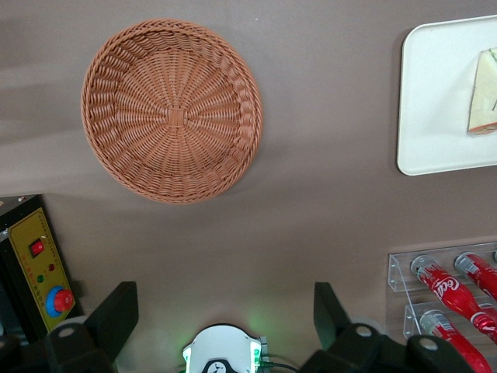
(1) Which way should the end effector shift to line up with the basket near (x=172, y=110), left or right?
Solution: left
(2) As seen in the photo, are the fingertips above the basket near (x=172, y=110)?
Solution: no
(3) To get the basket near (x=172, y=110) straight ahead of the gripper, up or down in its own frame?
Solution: up
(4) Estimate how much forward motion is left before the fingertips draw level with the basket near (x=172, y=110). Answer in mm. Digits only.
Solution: 387
